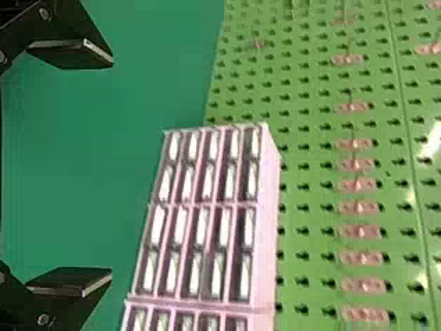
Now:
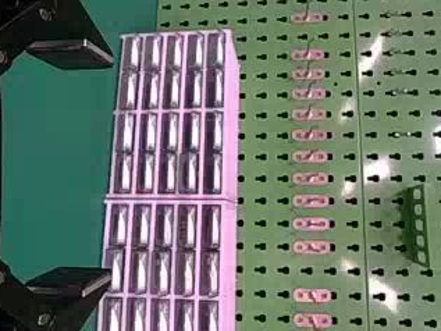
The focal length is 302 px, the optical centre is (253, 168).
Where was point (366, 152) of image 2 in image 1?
[433, 253]
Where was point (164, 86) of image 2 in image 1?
[199, 179]
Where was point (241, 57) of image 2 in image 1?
[282, 148]
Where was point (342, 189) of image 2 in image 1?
[406, 302]
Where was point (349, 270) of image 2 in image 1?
out of view
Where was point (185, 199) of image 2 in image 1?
[208, 307]
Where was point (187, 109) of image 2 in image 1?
[218, 202]
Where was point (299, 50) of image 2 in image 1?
[344, 139]
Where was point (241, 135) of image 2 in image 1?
[280, 230]
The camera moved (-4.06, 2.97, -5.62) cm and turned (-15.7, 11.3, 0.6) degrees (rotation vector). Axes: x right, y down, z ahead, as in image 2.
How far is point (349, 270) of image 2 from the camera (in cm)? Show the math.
Same point in image 1: out of view, so can't triangulate
Estimated depth: about 63.9 cm
